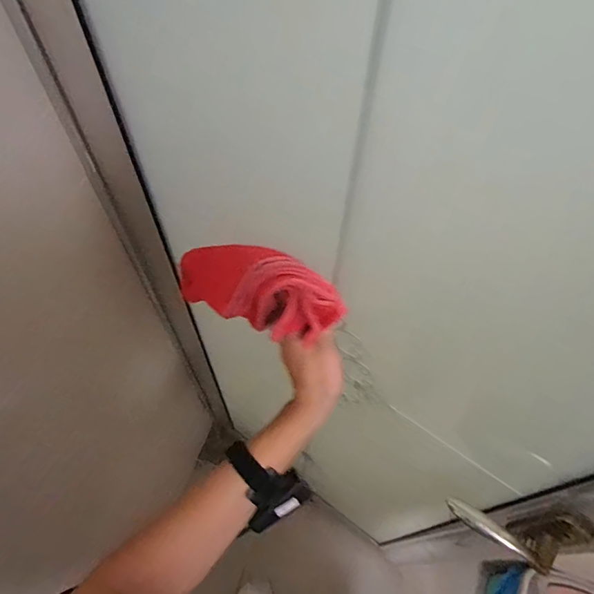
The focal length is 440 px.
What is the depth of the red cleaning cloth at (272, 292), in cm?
44.7
